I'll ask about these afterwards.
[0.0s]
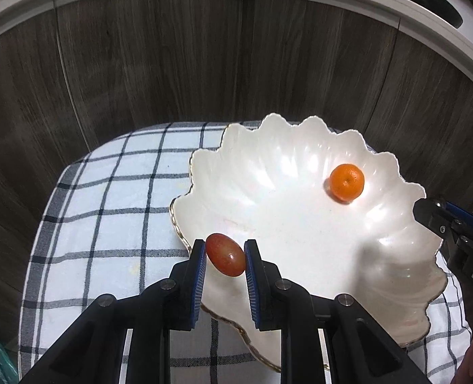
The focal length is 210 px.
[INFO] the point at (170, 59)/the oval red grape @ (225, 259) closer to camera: oval red grape @ (225, 259)
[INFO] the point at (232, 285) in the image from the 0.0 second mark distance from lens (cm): 14
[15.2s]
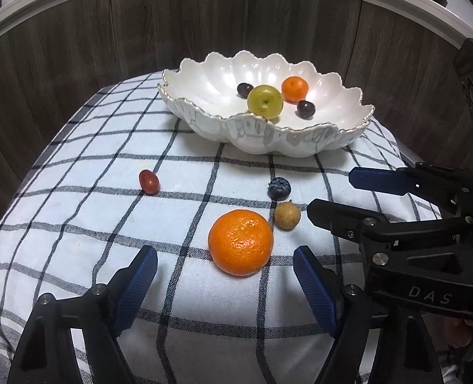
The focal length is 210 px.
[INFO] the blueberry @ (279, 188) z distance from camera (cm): 18
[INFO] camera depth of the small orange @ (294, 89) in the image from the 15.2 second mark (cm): 29
